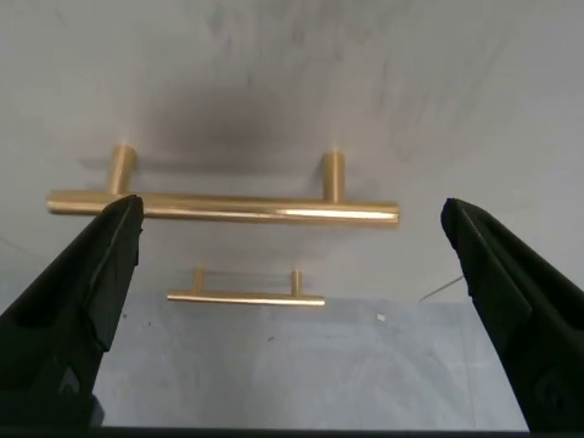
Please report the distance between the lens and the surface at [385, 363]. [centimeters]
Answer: 56.4
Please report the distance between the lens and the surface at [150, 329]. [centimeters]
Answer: 55.9
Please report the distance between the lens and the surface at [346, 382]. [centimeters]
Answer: 54.9
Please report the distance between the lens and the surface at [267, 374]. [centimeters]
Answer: 54.6
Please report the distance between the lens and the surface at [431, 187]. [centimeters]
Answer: 20.2
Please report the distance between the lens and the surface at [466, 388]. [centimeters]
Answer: 55.7
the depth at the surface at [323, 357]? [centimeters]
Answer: 56.1
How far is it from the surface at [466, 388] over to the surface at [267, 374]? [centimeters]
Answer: 27.4
